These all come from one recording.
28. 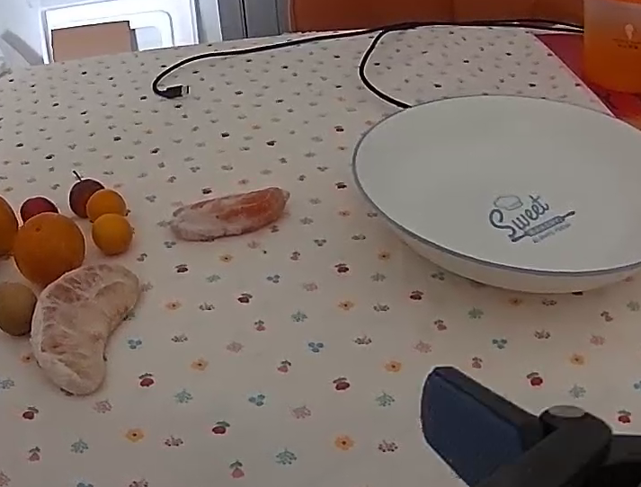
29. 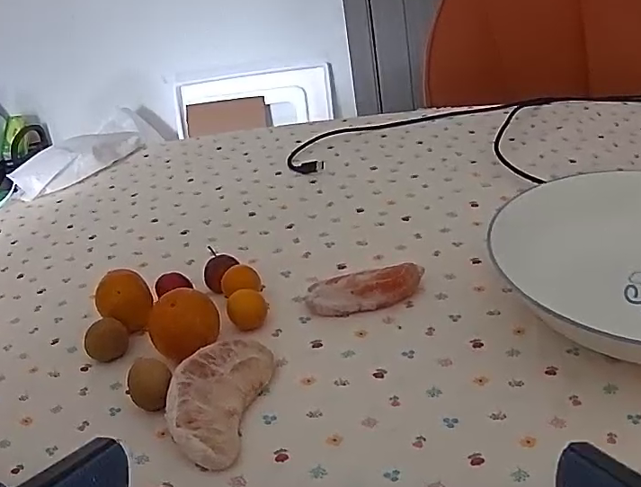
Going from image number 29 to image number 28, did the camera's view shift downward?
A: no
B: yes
B
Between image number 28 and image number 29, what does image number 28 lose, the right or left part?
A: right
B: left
B
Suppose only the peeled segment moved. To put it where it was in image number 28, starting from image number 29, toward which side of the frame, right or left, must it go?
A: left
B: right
A
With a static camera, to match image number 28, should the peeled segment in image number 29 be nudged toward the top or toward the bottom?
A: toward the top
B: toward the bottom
A
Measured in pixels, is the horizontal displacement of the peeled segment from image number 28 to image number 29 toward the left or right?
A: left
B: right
B
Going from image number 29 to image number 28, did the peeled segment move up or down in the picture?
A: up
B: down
A
